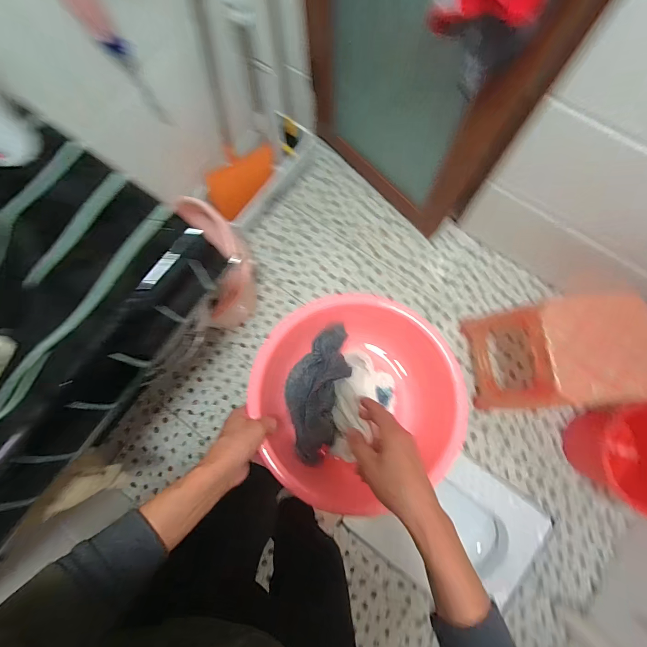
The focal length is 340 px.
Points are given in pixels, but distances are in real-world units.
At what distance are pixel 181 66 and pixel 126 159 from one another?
10.36 inches

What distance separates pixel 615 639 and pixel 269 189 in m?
1.716

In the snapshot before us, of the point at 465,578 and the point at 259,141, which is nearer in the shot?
the point at 465,578

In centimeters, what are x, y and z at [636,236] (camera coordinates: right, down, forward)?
(84.2, -23.5, 91.3)

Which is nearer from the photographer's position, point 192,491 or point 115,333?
point 192,491

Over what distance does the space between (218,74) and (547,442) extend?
5.012 feet

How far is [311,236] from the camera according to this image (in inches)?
52.47

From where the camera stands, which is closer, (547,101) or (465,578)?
(465,578)

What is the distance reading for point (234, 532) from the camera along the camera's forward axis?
0.673 metres

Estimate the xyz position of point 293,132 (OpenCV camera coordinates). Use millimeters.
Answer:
(-104, -666, 1186)

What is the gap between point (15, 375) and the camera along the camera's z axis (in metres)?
0.448

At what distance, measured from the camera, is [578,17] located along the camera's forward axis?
56.3cm

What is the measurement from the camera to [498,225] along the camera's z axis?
1226mm

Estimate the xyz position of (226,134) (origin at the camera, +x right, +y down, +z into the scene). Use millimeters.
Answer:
(-303, -589, 1056)

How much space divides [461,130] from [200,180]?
78.3 cm

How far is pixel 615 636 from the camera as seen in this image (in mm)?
945

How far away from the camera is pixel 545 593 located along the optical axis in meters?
1.085

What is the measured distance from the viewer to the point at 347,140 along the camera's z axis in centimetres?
124.9

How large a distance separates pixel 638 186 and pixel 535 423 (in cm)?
76.6

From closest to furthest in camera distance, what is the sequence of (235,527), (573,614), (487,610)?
(487,610), (235,527), (573,614)

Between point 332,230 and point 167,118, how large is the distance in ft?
2.135

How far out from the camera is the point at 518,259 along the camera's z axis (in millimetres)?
1229

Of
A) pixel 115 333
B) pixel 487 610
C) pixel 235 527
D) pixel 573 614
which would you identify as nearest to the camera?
pixel 487 610
